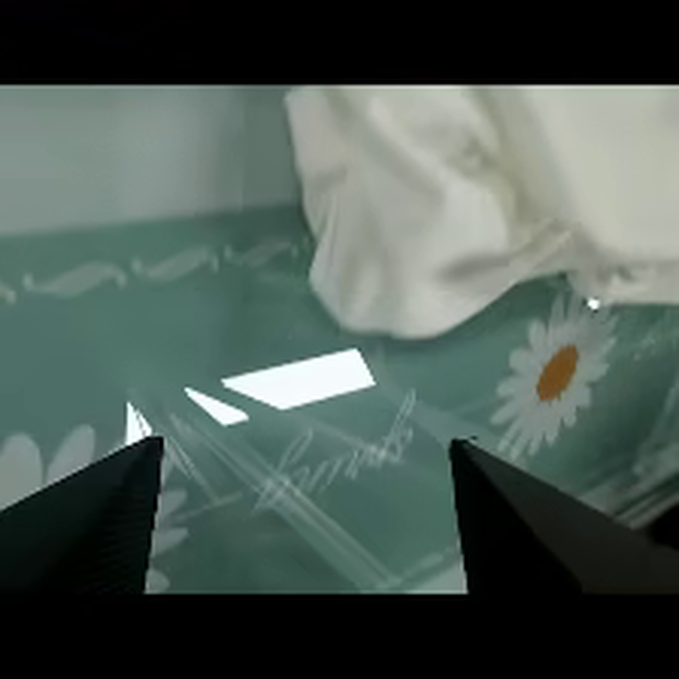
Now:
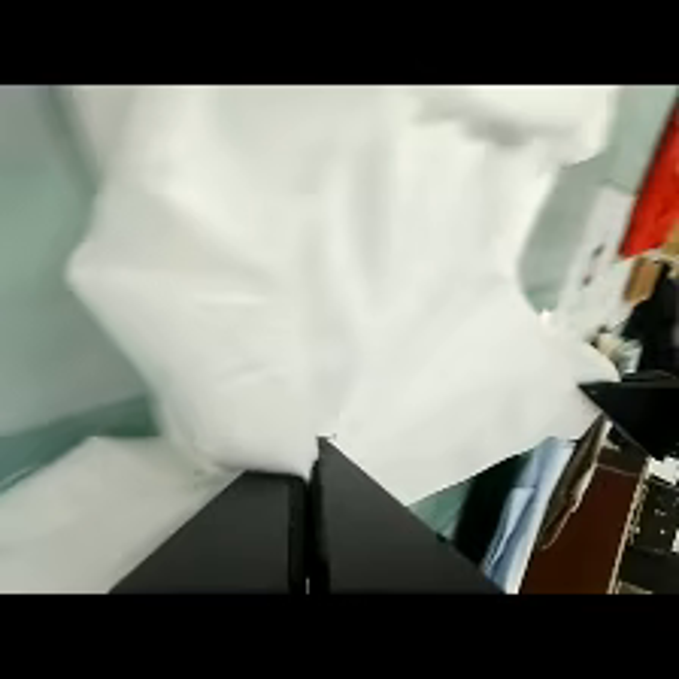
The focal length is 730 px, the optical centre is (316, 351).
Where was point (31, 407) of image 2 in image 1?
[47, 204]
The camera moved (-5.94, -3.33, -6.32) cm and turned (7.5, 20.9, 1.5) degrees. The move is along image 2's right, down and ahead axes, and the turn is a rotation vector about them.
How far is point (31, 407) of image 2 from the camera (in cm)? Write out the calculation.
In image 1: (47, 204)
Lens distortion: small
Corrected for the turn = (47, 204) rotated by (-7.5, -20.9, -1.5) degrees = (-315, 292)
Parallax in x = -315 - 31 = -346 px
Pixels from centre = -315 - 316 = -631 px
Depth = (focal length * move right - pixels from centre * move ahead) / parallax = (730 * (-5.94) - (-631) * (-6.32)) / (-346) = (-4336.2 - 3987.92) / (-346) = -8324.12 / (-346) = 24.1 cm
